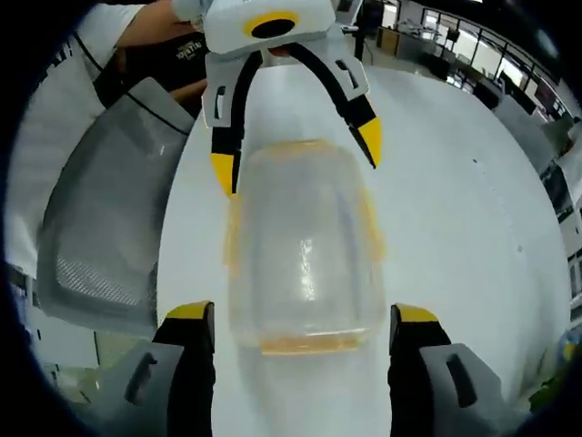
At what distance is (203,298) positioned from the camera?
18.5cm

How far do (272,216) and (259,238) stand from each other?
0.03 m

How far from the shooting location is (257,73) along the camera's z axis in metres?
0.46

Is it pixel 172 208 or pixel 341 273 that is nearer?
pixel 341 273

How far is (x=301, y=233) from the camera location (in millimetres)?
214

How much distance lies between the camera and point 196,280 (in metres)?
0.19

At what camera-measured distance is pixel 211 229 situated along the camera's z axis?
223mm

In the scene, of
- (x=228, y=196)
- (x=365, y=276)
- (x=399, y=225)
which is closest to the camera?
(x=228, y=196)

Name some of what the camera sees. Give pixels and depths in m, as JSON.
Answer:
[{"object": "yellow latch", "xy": [309, 344], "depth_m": 0.161}]

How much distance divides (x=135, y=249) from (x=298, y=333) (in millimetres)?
245

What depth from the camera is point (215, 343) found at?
162 mm

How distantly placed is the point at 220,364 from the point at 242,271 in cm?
11.1

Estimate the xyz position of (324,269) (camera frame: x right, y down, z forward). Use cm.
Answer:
(2.6, 4.8, 19.5)

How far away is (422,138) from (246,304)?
39.3cm

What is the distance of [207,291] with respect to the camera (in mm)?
189

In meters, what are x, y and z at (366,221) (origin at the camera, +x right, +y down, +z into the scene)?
(0.079, -0.001, 0.216)

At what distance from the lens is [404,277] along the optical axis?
0.606 ft

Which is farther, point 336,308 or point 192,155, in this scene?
point 192,155
